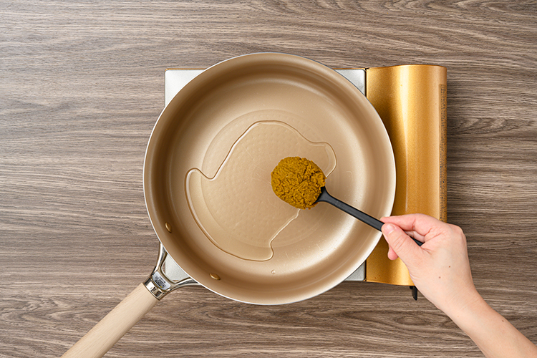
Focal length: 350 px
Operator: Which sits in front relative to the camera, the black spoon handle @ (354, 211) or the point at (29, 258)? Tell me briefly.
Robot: Pretty sure it's the black spoon handle @ (354, 211).
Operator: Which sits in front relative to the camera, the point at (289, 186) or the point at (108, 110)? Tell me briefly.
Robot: Pretty sure it's the point at (289, 186).
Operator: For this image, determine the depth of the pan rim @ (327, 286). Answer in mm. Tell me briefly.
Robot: That's 379 mm.
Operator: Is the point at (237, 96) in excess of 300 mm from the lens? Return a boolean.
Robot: True
